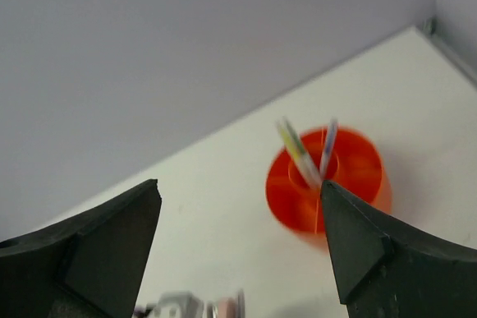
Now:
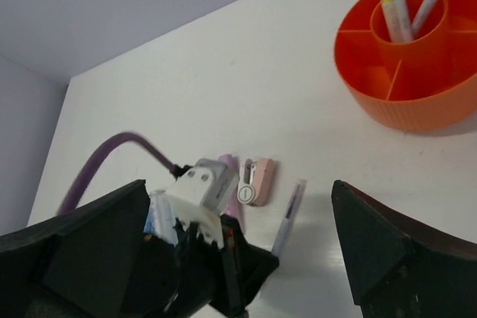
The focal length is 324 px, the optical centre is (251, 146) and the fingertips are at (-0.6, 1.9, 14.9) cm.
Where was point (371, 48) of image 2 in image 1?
[293, 194]
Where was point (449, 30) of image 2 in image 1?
[345, 174]
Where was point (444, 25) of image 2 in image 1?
[341, 171]
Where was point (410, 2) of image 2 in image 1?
[313, 156]
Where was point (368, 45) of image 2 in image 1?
[291, 191]
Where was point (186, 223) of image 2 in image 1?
out of view
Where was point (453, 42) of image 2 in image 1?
[350, 182]
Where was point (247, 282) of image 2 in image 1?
out of view
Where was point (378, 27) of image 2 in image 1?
[294, 177]
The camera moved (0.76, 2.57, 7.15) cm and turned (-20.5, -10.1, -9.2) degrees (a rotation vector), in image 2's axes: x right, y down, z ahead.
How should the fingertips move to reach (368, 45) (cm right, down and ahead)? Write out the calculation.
Match in image 1: (291, 191)
Lens distortion: small
With the camera's turn undone = (291, 191) rotated by (20.5, 10.1, 9.2) degrees = (354, 84)
Shift in y = 84 - 45 = 39 px
Pixels from centre = 84 - 146 = -62 px
Depth = (focal length · move down - pixels from centre · move ahead) / shift = (324 · 2.57 - (-62) · 7.15) / 39 = (832.68 - (-443.3)) / 39 = 1275.98 / 39 = 32.7 cm
Right of the camera = (x - centre x) · depth / focal length = (368 - 251) · 32.7 / 324 = 11.8 cm
Down from the camera = (y - centre y) · depth / focal length = (45 - 146) · 32.7 / 324 = -10.2 cm
Offset = (right, down, depth) - fingertips = (11.8, -10.2, 32.7) - (-0.6, 1.9, 14.9) = (12.4, -12.1, 17.8) cm
Is that point where the fingertips would close? no
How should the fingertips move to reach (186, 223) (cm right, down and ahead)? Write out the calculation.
Match in image 1: out of view, so can't triangulate
Depth by eye ≈ 30.3 cm
Right of the camera = (x - centre x) · depth / focal length = (186 - 251) · 30.3 / 324 = -6.1 cm
Down from the camera = (y - centre y) · depth / focal length = (223 - 146) · 30.3 / 324 = 7.2 cm
Offset = (right, down, depth) - fingertips = (-6.1, 7.2, 30.3) - (-0.6, 1.9, 14.9) = (-5.5, 5.3, 15.4) cm
Is that point where the fingertips would close? no
